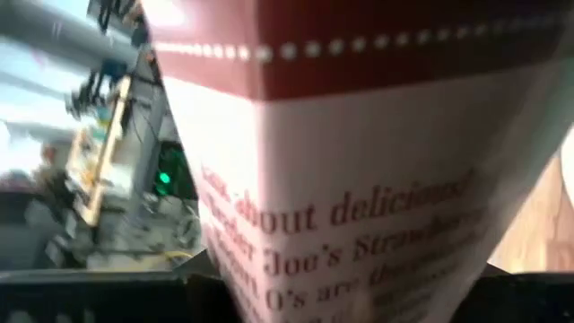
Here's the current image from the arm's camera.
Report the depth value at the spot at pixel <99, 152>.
270.9 centimeters.
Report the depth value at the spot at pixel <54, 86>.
308.8 centimeters.
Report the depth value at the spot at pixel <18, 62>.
292.4 centimeters.
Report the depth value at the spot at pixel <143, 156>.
276.3 centimeters.
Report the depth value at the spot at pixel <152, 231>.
309.3 centimeters.
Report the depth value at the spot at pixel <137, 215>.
288.1 centimeters.
